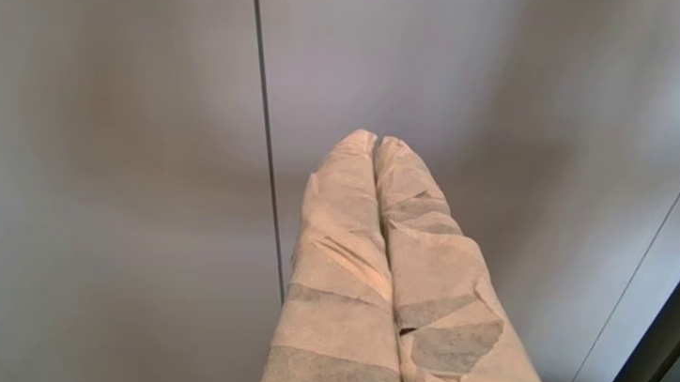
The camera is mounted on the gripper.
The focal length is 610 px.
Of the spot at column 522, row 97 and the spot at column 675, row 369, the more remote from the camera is the spot at column 675, row 369.
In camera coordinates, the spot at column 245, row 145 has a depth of 60.1 centimetres.
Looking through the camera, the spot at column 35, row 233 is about 66.6 centimetres away.
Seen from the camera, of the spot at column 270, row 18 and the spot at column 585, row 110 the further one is the spot at column 585, row 110.
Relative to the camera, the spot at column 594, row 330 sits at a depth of 89.5 centimetres.
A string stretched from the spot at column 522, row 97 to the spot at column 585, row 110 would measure 6.8 centimetres.
